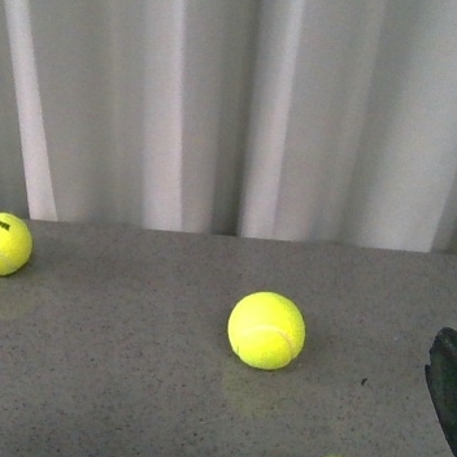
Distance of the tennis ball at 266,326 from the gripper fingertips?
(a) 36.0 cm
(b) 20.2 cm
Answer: (a) 36.0 cm
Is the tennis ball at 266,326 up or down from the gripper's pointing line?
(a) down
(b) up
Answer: (a) down
